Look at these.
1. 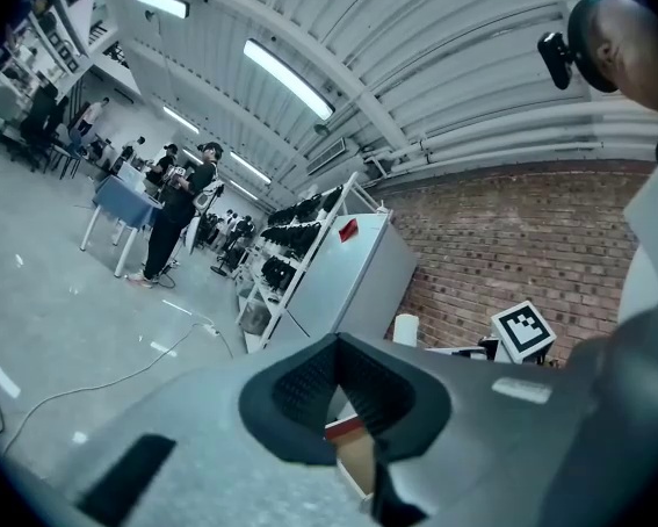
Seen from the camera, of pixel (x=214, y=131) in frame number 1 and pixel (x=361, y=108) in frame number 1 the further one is pixel (x=214, y=131) in frame number 1.
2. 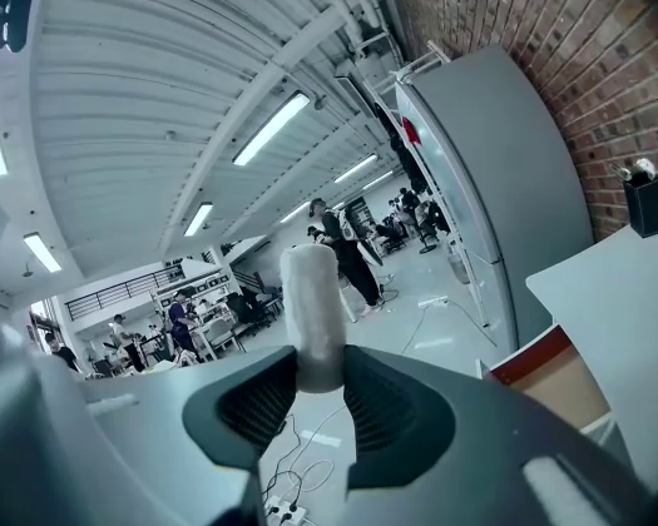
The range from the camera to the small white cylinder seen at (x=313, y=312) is 0.10 metres.
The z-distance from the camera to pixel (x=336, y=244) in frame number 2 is 2.38 metres.
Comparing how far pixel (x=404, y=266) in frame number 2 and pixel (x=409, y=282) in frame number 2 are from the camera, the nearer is pixel (x=409, y=282) in frame number 2.
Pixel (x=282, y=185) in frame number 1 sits 4.52 metres from the camera.
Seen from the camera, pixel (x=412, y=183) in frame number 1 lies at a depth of 1.86 metres.
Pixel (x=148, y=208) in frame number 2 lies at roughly 2.25 metres from the camera.
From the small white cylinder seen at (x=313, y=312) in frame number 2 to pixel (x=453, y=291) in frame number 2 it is 2.29 metres.
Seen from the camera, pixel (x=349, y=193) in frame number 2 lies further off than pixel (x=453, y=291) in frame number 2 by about 2.98 metres.
